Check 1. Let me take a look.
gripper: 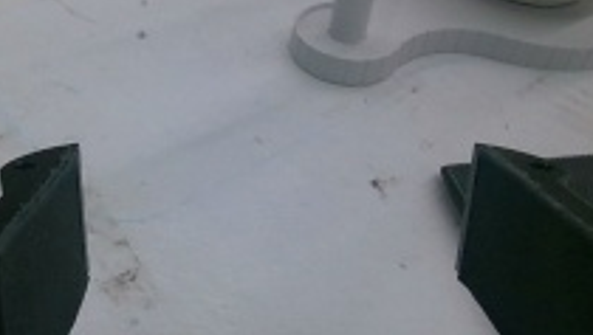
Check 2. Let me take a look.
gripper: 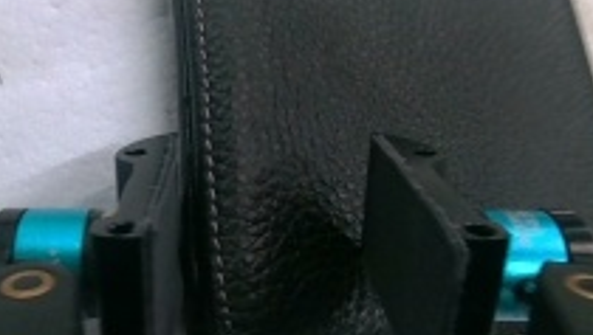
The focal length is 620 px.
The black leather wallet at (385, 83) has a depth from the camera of 5 in.
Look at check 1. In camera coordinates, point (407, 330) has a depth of 9 in.
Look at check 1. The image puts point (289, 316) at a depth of 9 in.
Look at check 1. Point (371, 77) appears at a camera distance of 13 in.
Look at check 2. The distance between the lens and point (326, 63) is 5 in.
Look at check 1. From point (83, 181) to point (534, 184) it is 8 in.
